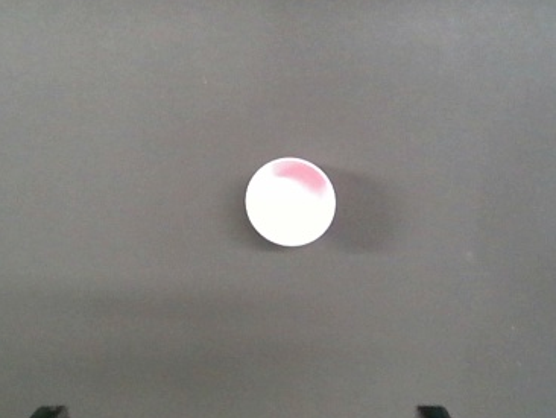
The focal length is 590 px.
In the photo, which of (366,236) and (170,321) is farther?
(170,321)

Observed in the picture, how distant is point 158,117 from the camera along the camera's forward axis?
591mm

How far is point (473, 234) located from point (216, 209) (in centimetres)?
25.4

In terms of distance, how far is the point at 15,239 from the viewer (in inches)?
24.78

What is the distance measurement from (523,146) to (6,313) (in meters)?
0.565

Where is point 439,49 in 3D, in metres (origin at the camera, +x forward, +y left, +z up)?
(0.549, -0.150, 0.148)

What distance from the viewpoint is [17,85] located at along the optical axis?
605 millimetres

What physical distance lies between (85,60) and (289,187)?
0.250 m

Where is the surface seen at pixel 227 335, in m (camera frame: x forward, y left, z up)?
(0.615, 0.054, -0.132)

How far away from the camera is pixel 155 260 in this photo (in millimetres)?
613

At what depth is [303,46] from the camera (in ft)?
1.850

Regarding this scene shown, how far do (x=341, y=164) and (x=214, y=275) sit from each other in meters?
0.172

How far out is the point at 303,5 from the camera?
1.832 ft

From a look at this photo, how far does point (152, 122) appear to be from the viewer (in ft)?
1.944

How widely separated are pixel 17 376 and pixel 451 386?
47.4 centimetres

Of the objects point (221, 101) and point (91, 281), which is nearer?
point (221, 101)

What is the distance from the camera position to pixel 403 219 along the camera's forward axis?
576 millimetres

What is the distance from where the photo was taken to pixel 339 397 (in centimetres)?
60.9

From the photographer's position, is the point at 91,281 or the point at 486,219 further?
the point at 91,281

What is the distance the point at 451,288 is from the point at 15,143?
0.471 metres

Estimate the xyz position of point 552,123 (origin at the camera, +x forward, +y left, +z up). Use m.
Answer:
(0.545, -0.253, 0.078)
